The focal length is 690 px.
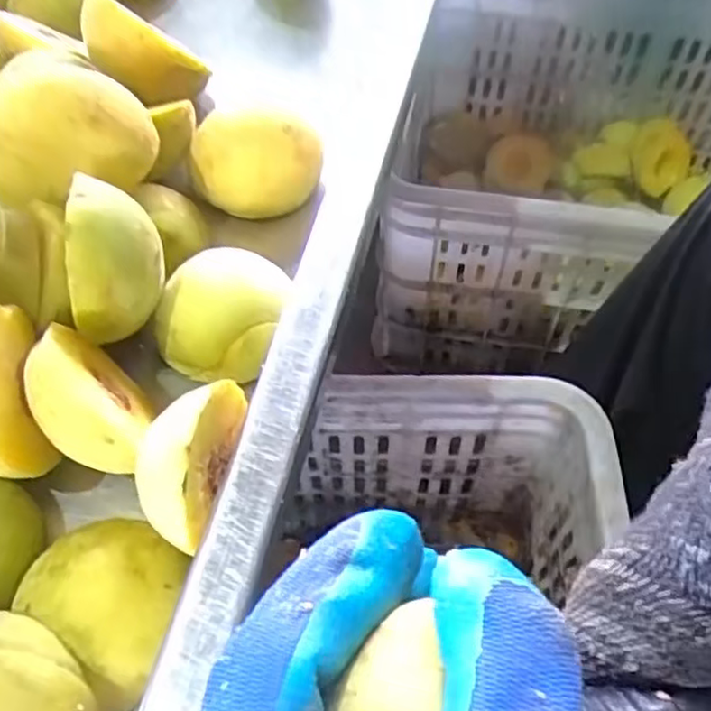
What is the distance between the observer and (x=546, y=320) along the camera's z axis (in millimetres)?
658

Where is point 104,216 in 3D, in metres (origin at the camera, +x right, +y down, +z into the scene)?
(-0.093, -0.051, 0.254)

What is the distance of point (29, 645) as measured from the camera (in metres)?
0.21

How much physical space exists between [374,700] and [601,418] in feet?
1.12

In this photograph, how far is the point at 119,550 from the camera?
22.9 cm

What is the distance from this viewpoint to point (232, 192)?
1.092 feet

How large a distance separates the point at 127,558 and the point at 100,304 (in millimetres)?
93

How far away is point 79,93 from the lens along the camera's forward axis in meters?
0.28

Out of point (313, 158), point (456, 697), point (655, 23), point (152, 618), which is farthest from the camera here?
point (655, 23)

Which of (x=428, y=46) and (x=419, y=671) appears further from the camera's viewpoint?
(x=428, y=46)

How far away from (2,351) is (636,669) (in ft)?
0.73

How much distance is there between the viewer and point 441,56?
2.539 ft

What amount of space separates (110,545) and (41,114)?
0.17 meters

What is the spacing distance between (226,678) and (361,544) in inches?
1.60

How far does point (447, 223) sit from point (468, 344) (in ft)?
0.62

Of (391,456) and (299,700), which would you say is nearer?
(299,700)

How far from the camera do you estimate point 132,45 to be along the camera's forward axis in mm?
340

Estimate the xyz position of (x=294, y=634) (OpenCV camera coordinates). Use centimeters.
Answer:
(-1.1, 5.0, 12.3)

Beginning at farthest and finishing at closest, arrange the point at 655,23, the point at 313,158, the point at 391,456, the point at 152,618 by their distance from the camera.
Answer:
the point at 655,23
the point at 391,456
the point at 313,158
the point at 152,618

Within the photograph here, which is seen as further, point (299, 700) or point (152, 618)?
point (152, 618)

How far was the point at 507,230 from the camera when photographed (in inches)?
21.95

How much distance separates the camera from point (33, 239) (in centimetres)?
27.5

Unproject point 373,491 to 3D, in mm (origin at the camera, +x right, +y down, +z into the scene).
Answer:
(14, 112, 565)
